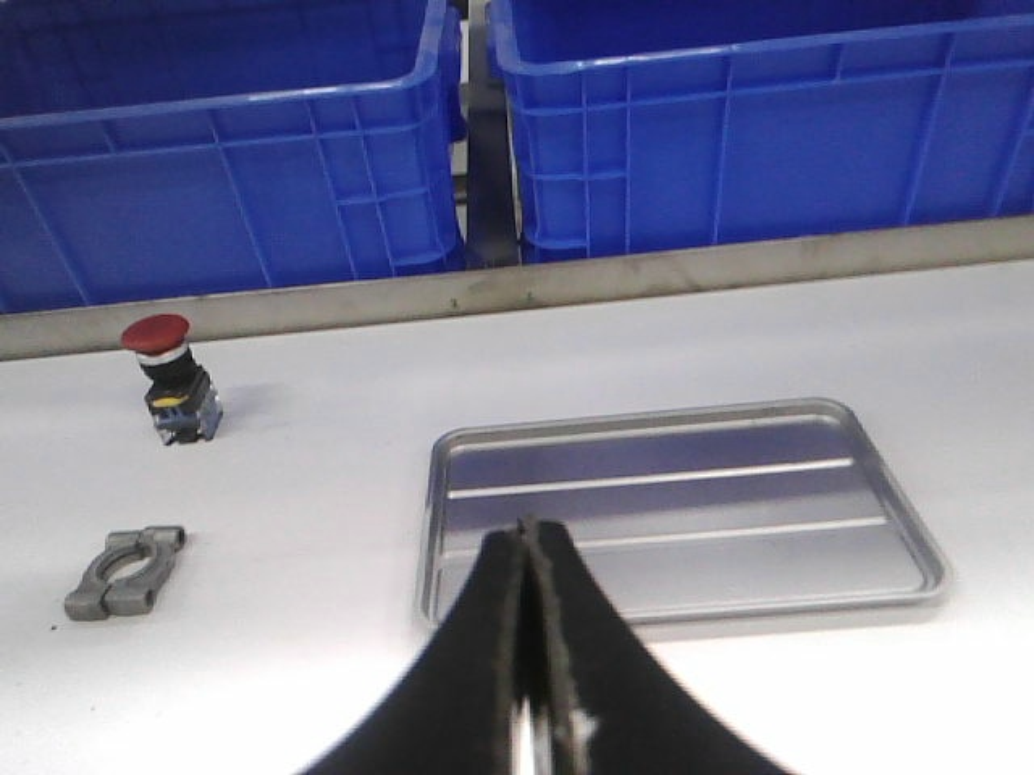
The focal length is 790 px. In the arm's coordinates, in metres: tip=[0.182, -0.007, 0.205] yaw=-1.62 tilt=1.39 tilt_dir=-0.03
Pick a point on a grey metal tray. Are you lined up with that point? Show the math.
Grey metal tray: at (760, 507)
Going straight down, the gripper lands: below the image
Gap right in the image ≈ 0.097 m
Gap up in the image ≈ 0.224 m
Image right, in the arm's axes = (cos(yaw), sin(yaw)) = (cos(-1.62), sin(-1.62)) = (-0.049, -0.999)
Image up, in the arm's axes = (-sin(yaw), cos(yaw)) = (0.999, -0.049)
Move = gap right × image right + gap up × image up = 0.097 × (-0.049, -0.999) + 0.224 × (0.999, -0.049) = (0.219, -0.108) m
Target = tip + move = (0.182, -0.007) + (0.219, -0.108) = (0.401, -0.115) m
Length of the move = √(0.219² + (-0.108)²) = 0.244 m
Lined up (within 0.02 m)? 0.244 ≥ 0.02, so no
